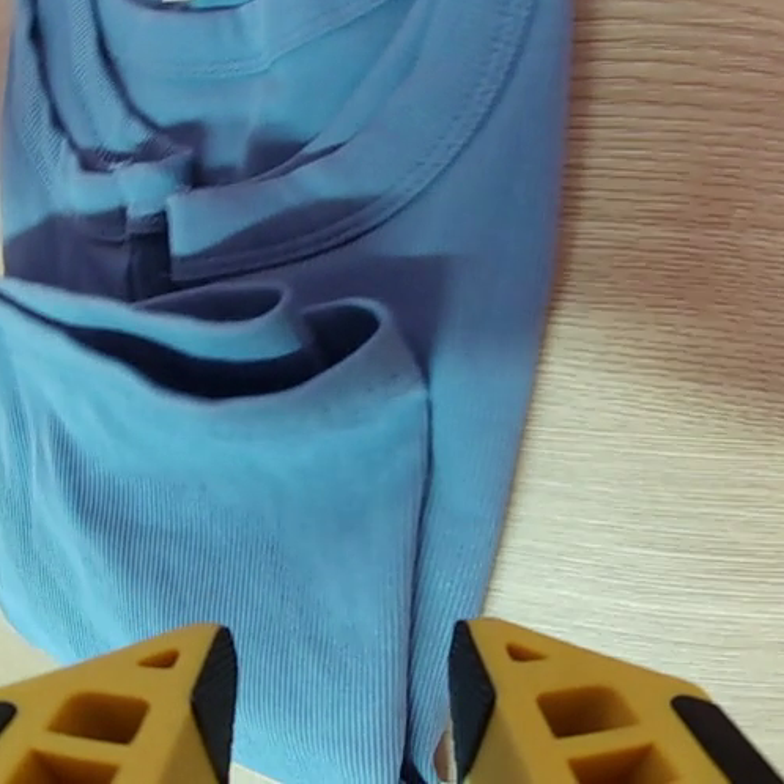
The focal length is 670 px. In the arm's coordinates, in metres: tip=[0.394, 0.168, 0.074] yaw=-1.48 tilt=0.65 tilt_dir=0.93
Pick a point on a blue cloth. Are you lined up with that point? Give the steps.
Blue cloth: at (257, 337)
Going straight down, the gripper lands at: (479, 524)
Gap right in the image ≈ -0.045 m
Gap up in the image ≈ 0.042 m
Image right, in the arm's axes = (cos(yaw), sin(yaw)) = (cos(-1.48), sin(-1.48)) = (0.091, -0.996)
Image up, in the arm's axes = (-sin(yaw), cos(yaw)) = (0.996, 0.091)
Move = gap right * image right + gap up * image up = -0.045 * (0.091, -0.996) + 0.042 * (0.996, 0.091) = (0.038, 0.049) m
New position = tip + move = (0.394, 0.168) + (0.038, 0.049) = (0.432, 0.217) m
Distance to move = sqrt(0.038^2 + 0.049^2) = 0.062 m
Lined up (within 0.02 m)? 0.062 >= 0.02, so no
